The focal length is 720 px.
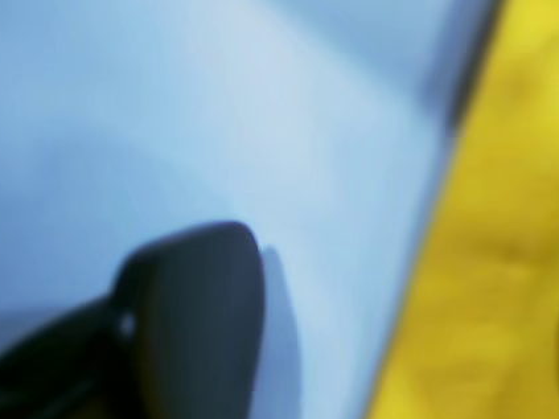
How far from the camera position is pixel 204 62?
14.6cm

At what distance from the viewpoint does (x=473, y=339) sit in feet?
0.400

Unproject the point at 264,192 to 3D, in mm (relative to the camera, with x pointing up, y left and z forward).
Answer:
(3, 2, 137)

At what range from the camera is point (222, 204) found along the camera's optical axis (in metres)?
0.139

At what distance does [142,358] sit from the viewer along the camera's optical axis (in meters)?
0.081

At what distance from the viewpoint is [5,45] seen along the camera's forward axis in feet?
0.514

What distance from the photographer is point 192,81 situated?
0.146m

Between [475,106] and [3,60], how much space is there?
8.9 centimetres

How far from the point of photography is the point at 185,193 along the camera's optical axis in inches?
5.56

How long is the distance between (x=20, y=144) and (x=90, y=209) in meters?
0.018

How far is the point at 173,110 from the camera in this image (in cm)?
14.5

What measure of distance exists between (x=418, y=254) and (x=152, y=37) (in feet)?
0.212

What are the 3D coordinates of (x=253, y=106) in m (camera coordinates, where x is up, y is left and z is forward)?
(0.019, 0.004, 0.142)

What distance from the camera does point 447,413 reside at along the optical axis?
4.74 inches

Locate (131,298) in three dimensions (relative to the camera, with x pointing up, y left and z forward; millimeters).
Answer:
(-10, 15, 84)

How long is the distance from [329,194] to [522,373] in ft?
0.156

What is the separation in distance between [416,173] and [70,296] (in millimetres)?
66

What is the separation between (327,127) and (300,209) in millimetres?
16
